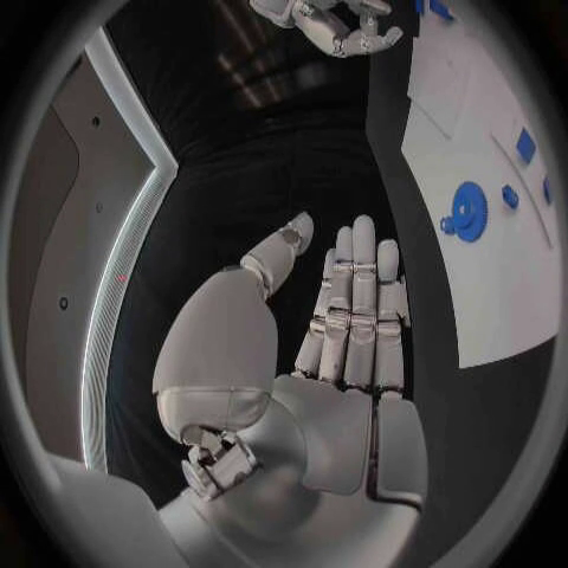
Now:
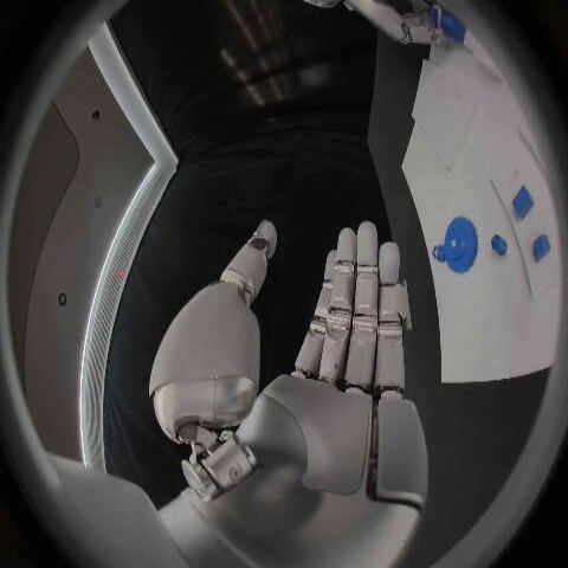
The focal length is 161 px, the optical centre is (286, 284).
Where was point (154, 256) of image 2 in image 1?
[155, 260]
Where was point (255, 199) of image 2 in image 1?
[254, 198]
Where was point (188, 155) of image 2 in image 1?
[188, 160]
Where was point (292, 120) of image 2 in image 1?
[290, 119]
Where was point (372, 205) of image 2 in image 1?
[373, 197]
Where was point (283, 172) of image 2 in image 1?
[282, 170]
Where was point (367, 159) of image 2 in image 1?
[366, 153]
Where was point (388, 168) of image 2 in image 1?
[387, 153]
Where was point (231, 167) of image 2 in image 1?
[230, 169]
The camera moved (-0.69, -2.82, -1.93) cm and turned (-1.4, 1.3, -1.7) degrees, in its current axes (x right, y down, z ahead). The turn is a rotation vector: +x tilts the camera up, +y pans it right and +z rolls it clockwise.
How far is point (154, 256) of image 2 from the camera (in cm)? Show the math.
Same point in image 1: (155, 260)
Lens distortion: too large to triangulate
Depth ≈ 92.9 cm
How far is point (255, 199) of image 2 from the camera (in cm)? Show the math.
Same point in image 1: (254, 198)
Lens distortion: too large to triangulate
Depth ≈ 84.7 cm
